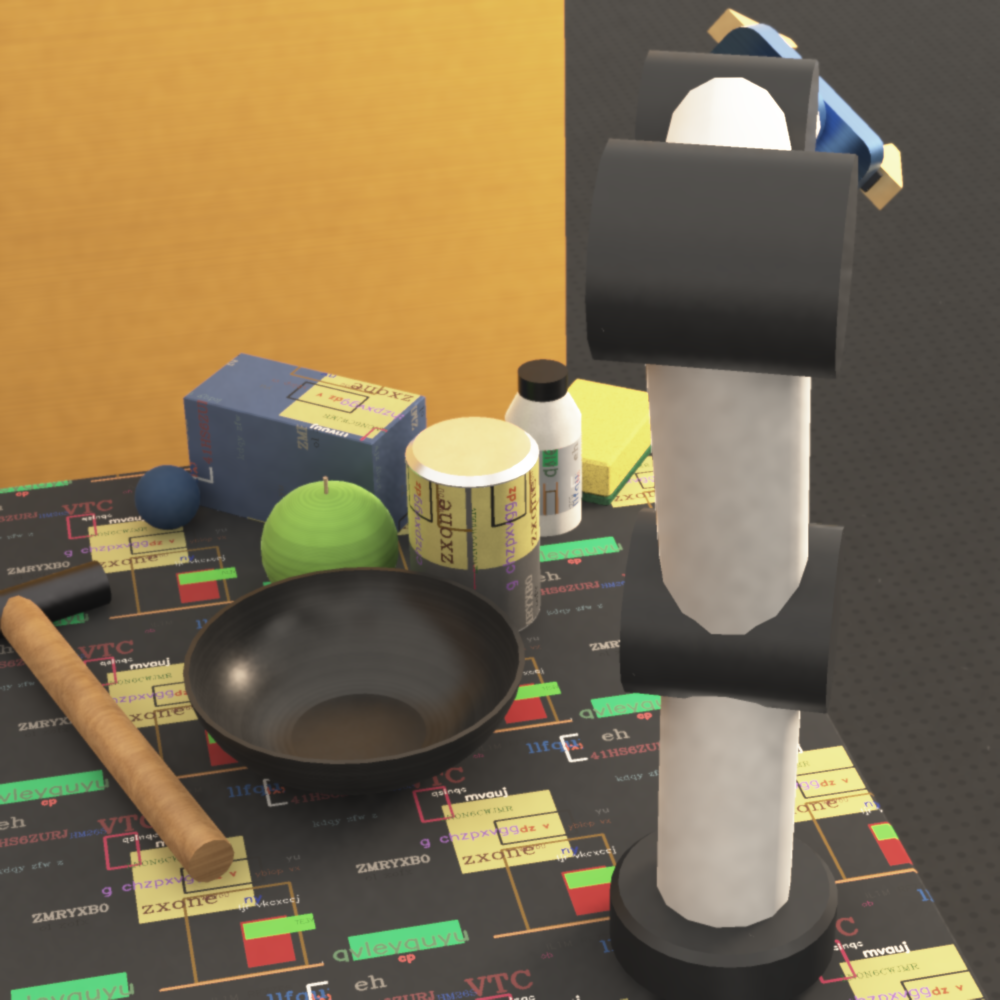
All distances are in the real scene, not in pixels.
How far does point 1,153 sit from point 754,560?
3.037 ft

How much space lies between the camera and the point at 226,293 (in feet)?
5.931

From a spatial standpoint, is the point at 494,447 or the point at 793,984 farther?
the point at 494,447

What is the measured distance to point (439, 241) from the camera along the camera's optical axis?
1824 mm

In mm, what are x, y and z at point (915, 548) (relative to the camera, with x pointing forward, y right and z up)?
(3135, 546, -64)

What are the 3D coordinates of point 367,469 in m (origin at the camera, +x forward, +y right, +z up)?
(1.406, -0.078, 0.018)

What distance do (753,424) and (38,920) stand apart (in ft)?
1.562

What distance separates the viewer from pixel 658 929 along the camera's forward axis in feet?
3.582

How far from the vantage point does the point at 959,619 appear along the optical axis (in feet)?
9.816

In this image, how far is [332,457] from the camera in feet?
4.642

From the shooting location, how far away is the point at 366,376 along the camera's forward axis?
6.133ft

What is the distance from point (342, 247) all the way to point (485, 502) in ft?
1.821

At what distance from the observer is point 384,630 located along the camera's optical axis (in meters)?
1.326

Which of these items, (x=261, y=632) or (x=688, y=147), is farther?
(x=261, y=632)

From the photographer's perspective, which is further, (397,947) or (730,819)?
(397,947)

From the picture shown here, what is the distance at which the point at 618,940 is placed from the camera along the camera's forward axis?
1113 millimetres

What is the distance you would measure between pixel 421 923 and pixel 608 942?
0.298ft
